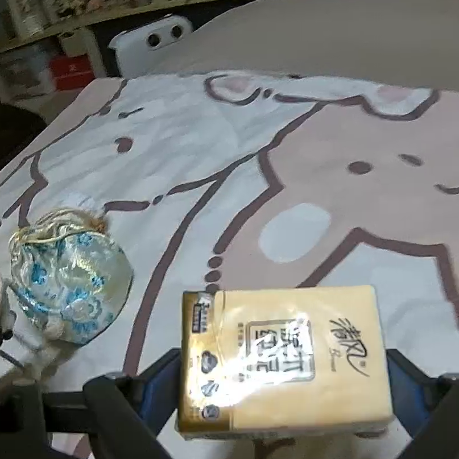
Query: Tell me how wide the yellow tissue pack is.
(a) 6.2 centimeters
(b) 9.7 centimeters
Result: (a) 6.2 centimeters
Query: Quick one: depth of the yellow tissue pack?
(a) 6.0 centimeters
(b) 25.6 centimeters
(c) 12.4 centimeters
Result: (c) 12.4 centimeters
